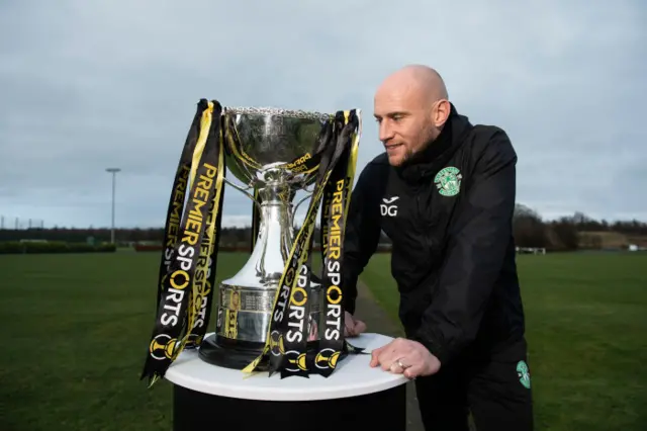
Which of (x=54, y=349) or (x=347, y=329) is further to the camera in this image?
(x=54, y=349)

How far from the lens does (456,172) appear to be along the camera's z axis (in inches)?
82.2

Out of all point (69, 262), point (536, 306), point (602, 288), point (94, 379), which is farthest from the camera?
point (69, 262)

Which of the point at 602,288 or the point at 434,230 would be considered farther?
the point at 602,288

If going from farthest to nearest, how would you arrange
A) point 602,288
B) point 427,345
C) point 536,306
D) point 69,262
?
1. point 69,262
2. point 602,288
3. point 536,306
4. point 427,345

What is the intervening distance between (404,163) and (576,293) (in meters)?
19.3

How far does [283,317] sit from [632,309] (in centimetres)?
1552

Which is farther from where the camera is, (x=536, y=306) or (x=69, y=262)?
(x=69, y=262)

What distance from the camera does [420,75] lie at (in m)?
1.89

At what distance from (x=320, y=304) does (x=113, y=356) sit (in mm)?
7097

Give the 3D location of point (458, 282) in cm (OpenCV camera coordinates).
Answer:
(42, 21, 180)

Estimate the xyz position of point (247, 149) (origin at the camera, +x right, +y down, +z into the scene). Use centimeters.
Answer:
(-27, -23, 205)

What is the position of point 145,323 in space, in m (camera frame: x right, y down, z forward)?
(-3.55, 2.14, 11.63)

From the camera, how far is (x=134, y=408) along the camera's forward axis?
18.7 feet

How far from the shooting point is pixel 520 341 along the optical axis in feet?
7.43

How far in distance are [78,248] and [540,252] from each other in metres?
51.1

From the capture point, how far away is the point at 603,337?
34.1 feet

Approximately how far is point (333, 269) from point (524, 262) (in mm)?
45454

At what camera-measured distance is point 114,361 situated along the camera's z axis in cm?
796

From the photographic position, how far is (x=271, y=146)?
2.01 m

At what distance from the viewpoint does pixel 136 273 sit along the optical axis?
92.4 feet

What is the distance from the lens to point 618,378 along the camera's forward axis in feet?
23.7

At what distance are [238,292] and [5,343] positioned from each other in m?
8.95
